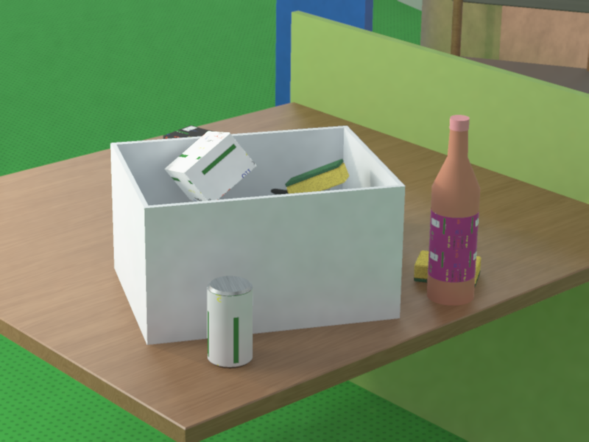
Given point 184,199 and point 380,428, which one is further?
point 380,428

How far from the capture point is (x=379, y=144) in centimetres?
329.8

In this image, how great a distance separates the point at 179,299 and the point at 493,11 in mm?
2365

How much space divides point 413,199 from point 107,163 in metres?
0.617

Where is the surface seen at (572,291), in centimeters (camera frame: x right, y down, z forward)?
(53.2, 13.5, 307.2)

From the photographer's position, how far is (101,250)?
275.2cm

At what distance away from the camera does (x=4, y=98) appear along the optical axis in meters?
5.609

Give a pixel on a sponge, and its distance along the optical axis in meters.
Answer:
(319,178), 2.529 meters

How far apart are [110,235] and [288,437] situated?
79.0 cm

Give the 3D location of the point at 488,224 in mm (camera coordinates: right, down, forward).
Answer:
(349, 6, 2888)

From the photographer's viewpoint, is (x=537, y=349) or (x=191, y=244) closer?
(x=191, y=244)

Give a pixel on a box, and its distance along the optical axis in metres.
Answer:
(210,166), 2.471 metres

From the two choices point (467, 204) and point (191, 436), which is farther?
point (467, 204)

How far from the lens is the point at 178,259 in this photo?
237.4cm

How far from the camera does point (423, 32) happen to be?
4759mm

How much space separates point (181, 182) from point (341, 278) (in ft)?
1.019

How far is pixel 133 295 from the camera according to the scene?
2500mm

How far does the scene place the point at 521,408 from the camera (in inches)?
127.96

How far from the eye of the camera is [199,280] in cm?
239.6
